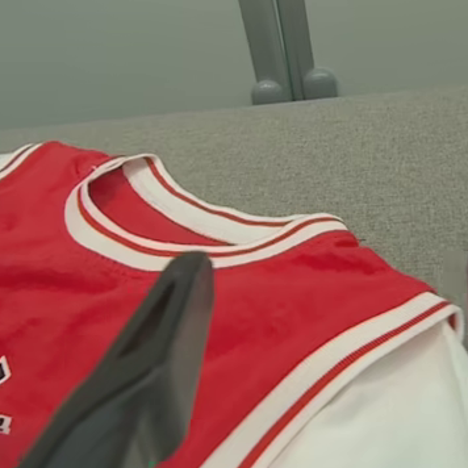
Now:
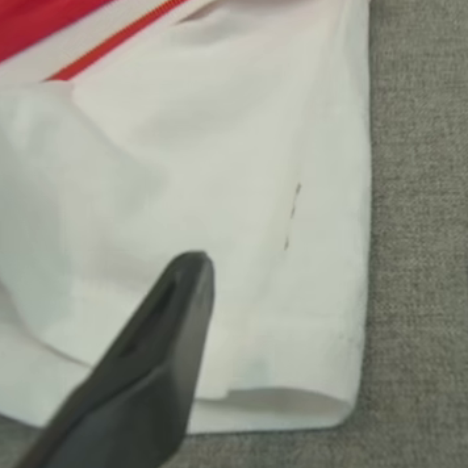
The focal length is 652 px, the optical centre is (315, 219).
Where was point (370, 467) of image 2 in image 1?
out of view
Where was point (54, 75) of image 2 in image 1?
out of view
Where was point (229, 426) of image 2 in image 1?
out of view
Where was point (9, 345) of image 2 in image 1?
out of view
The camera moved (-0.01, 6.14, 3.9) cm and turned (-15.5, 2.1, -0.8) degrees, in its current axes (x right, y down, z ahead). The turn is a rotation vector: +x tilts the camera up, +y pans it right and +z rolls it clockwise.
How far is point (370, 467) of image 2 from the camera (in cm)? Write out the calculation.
Same point in image 1: out of view, so can't triangulate
Estimated depth ≈ 12.5 cm
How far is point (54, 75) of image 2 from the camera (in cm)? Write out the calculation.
Same point in image 1: out of view, so can't triangulate
Estimated depth ≈ 17.1 cm
